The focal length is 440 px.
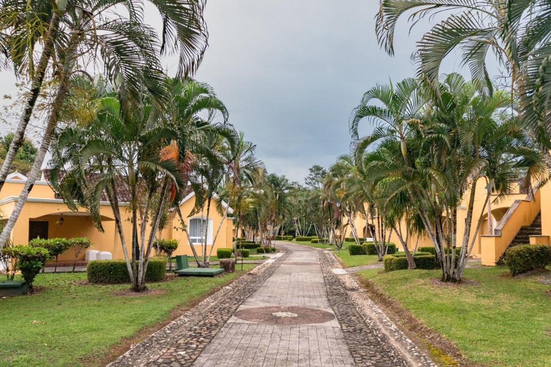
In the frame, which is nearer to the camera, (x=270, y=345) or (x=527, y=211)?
(x=270, y=345)

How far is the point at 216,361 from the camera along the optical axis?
5.58m

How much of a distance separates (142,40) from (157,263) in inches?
371

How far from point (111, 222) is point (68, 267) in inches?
137

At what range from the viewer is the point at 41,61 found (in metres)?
5.00

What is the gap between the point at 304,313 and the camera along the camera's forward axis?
912cm

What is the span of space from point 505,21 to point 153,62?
448 centimetres

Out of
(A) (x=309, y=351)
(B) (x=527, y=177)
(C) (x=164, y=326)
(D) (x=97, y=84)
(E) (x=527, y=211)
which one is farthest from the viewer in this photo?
(E) (x=527, y=211)

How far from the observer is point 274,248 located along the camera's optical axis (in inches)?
1495

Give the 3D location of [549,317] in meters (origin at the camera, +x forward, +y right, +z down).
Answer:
(7.66, 4.82, 2.37)

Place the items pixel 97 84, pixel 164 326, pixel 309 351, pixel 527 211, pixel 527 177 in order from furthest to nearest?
pixel 527 211, pixel 527 177, pixel 97 84, pixel 164 326, pixel 309 351

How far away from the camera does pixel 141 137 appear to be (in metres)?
11.5

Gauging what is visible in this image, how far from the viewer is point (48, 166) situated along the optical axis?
11.9 metres

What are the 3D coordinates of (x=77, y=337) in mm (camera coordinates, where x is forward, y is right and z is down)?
(6470, -2961, 2306)

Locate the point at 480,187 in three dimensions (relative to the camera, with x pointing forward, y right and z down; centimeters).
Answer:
(2154, 1006, 22)

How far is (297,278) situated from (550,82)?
39.8ft

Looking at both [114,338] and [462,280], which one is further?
[462,280]

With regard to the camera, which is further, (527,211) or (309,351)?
(527,211)

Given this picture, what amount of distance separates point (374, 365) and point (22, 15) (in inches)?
229

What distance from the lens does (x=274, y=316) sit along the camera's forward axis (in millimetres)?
8652

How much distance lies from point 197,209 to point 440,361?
32.7ft

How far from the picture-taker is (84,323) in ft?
24.4

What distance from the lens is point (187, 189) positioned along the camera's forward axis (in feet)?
43.3
